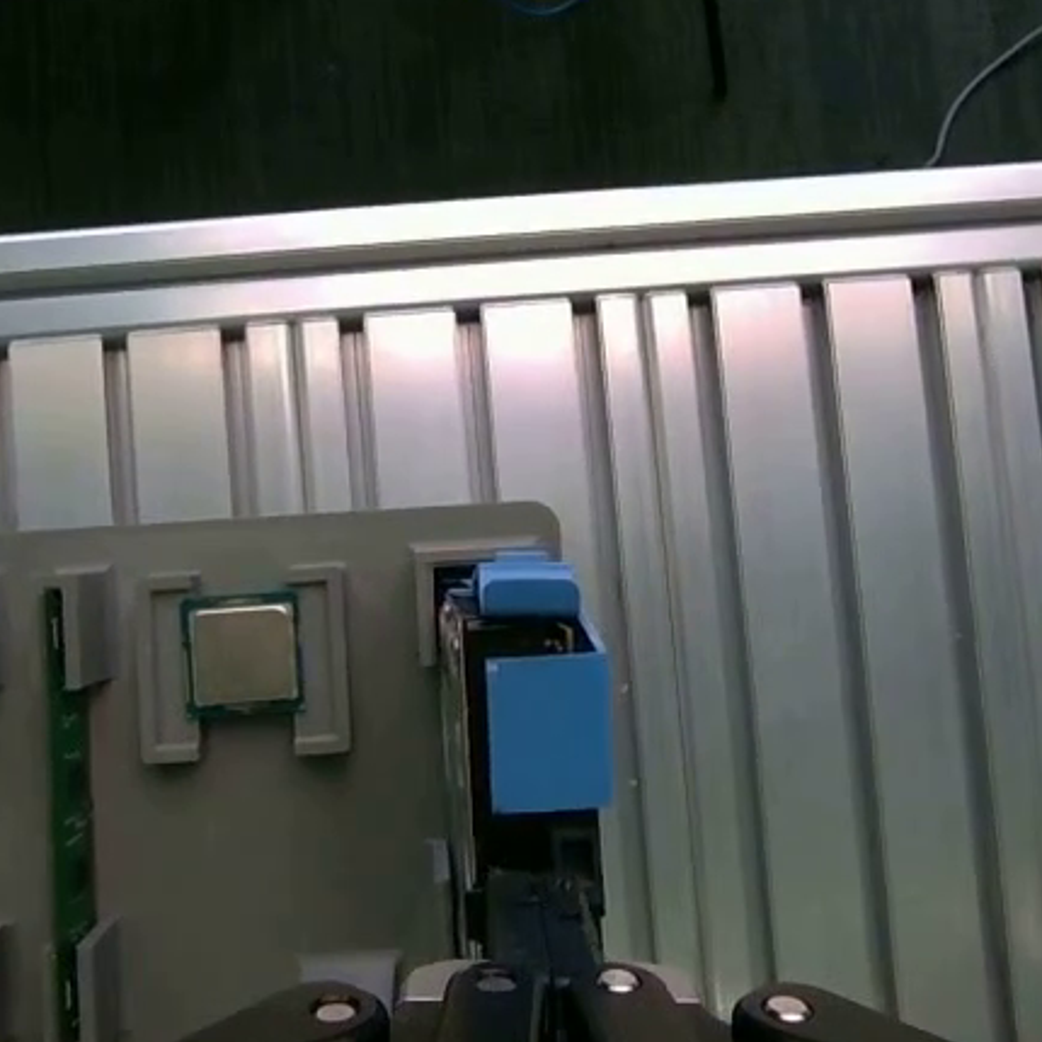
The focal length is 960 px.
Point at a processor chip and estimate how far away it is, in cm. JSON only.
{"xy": [238, 638], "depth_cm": 29.4}
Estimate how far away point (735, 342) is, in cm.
32.7
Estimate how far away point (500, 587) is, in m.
0.159
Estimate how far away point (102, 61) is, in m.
1.126
